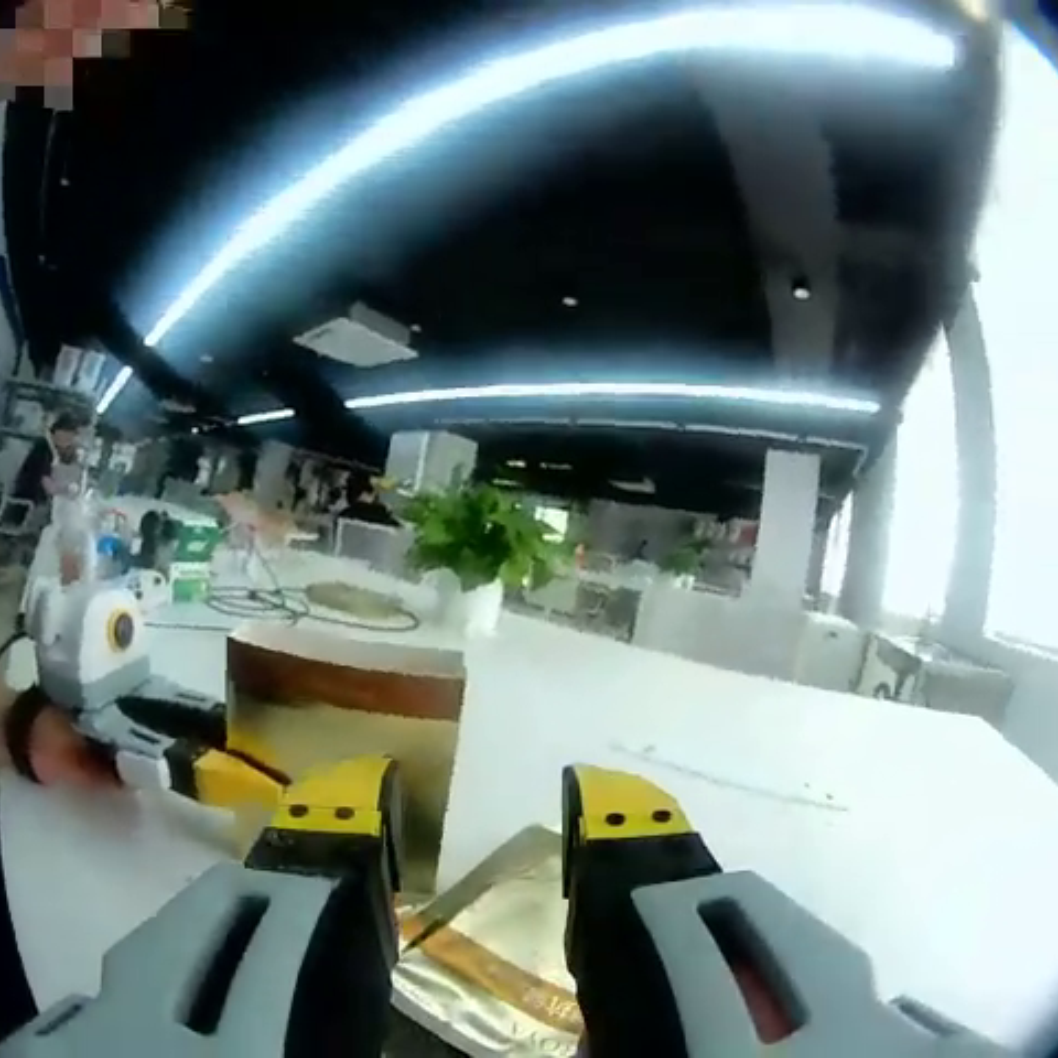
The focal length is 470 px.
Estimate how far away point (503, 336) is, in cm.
366.7
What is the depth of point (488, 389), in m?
4.59
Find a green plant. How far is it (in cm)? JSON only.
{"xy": [477, 530], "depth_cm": 90.7}
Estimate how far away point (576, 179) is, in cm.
185.3
